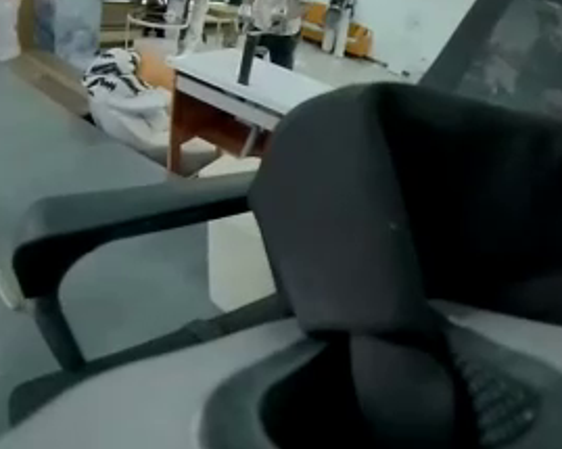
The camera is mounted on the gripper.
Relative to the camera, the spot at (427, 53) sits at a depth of 410 cm.
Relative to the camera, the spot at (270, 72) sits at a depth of 117 cm.
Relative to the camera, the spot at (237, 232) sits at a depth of 77 cm.
